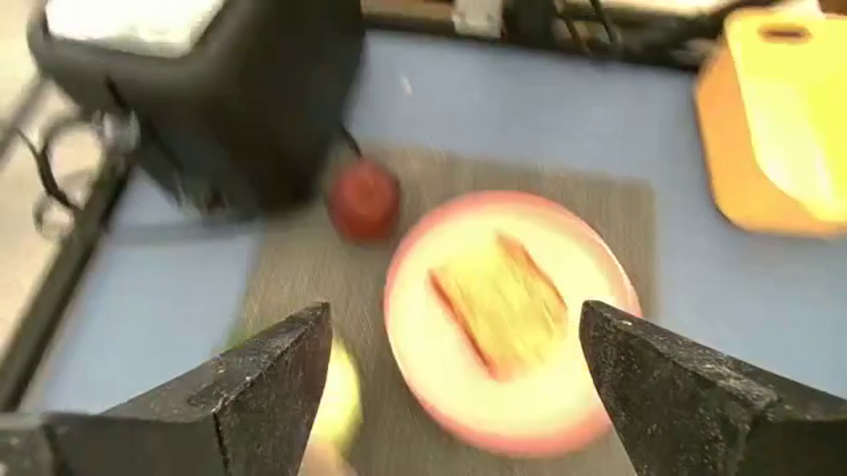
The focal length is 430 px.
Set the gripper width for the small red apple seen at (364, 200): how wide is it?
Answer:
6 cm.
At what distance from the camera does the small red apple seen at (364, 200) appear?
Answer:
32 cm.
